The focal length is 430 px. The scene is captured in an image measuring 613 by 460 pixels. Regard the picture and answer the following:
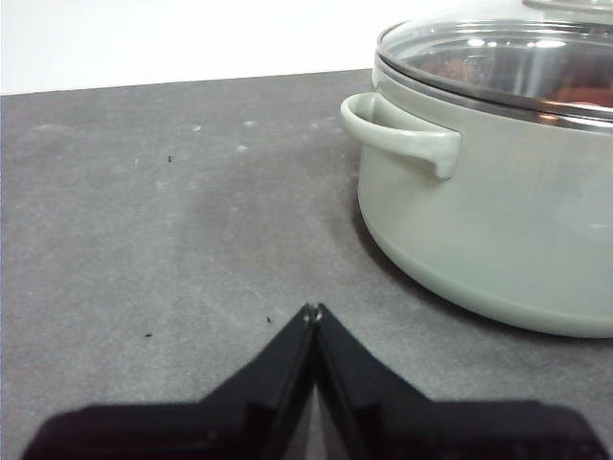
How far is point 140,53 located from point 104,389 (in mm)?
566

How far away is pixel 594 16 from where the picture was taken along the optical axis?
34.6 centimetres

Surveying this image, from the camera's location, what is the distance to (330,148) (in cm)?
48.2

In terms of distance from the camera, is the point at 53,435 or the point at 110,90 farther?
the point at 110,90

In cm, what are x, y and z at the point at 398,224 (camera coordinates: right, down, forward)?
(5.2, -0.4, 26.3)

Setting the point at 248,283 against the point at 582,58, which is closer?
the point at 248,283

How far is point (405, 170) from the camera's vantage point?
9.44 inches

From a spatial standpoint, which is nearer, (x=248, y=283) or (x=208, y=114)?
(x=248, y=283)

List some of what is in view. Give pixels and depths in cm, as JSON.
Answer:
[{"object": "worktop", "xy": [144, 219], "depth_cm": 36.6}]

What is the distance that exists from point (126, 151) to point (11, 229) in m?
0.154

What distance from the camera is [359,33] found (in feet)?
2.318

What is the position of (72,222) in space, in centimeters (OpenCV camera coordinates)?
(-20.0, -0.6, 36.2)

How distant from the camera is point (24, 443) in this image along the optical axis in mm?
209

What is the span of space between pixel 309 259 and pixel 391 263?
2.35 inches

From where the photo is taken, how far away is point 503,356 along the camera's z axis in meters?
0.249

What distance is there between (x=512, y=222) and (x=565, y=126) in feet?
0.161

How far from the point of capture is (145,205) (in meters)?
0.385

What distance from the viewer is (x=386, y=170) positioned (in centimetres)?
25.7
